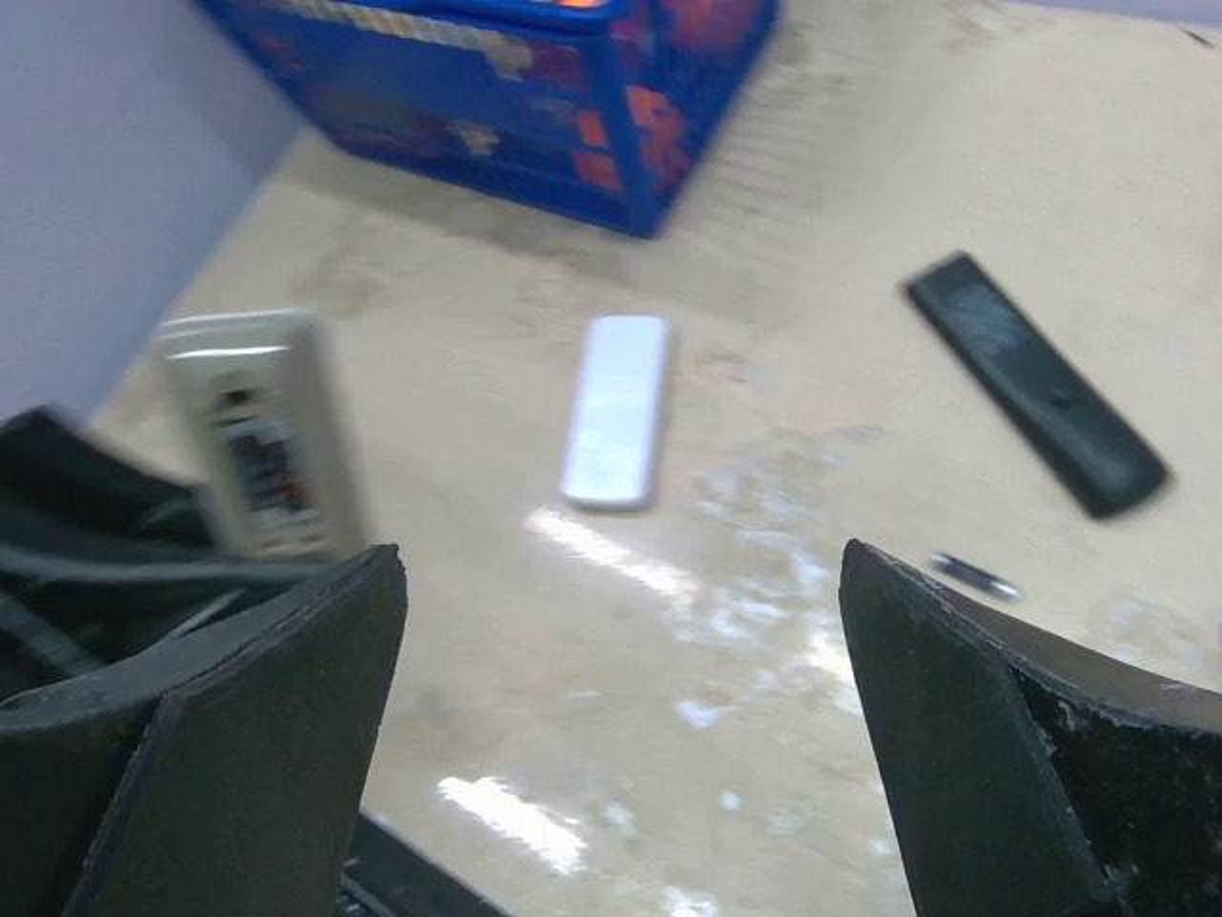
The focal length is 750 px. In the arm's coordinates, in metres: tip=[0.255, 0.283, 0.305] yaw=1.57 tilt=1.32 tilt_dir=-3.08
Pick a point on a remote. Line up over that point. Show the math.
Remote: at (621, 386)
Spot straight below the gripper: (753, 722)
Gap right in the image ≈ -0.067 m
Gap up in the image ≈ 0.205 m
Image right, in the arm's axes = (cos(yaw), sin(yaw)) = (cos(1.57), sin(1.57)) = (0.001, 1.000)
Image up, in the arm's axes = (-sin(yaw), cos(yaw)) = (-1.000, 0.001)
Move = gap right × image right + gap up × image up = -0.067 × (0.001, 1.000) + 0.205 × (-1.000, 0.001) = (-0.205, -0.067) m
Target = tip + move = (0.255, 0.283) + (-0.205, -0.067) = (0.050, 0.216) m
Length of the move = √((-0.205)² + (-0.067)²) = 0.216 m
Lined up before moving (within 0.02 m)? 0.216 ≥ 0.02, so no
